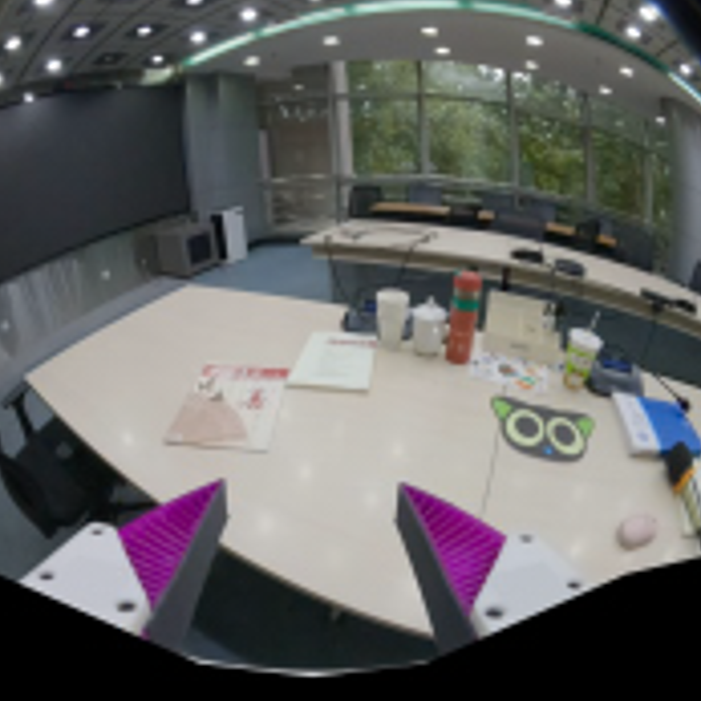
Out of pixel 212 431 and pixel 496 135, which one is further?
pixel 496 135

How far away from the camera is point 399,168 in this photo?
482.4 centimetres

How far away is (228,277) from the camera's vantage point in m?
3.845

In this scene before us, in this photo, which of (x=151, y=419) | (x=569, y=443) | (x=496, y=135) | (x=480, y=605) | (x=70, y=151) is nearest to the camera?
(x=480, y=605)

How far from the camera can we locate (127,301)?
3.575 m

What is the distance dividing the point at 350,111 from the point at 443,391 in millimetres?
5398

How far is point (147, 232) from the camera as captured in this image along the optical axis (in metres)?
3.858

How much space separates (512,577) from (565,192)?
562.9 cm

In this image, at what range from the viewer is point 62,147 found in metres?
2.390

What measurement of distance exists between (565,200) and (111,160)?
6.089m

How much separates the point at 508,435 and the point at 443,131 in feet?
16.797

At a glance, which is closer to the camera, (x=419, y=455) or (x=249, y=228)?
(x=419, y=455)

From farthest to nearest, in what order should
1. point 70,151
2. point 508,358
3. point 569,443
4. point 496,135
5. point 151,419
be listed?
point 496,135
point 70,151
point 508,358
point 151,419
point 569,443

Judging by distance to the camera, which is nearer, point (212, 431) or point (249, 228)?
point (212, 431)

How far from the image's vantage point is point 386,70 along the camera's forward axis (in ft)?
13.316

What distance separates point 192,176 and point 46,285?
7.997ft

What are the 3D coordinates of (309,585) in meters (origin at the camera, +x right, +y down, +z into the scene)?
(-0.044, 0.301, 0.380)

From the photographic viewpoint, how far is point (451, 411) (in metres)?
0.696

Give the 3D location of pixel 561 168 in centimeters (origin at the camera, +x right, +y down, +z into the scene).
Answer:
(315.7, -262.5, 393.0)

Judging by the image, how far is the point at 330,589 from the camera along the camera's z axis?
14.78 inches

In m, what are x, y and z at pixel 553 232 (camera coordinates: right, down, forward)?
(2.268, -1.281, 3.279)

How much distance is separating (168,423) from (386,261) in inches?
65.69

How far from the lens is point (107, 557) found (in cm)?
7.2
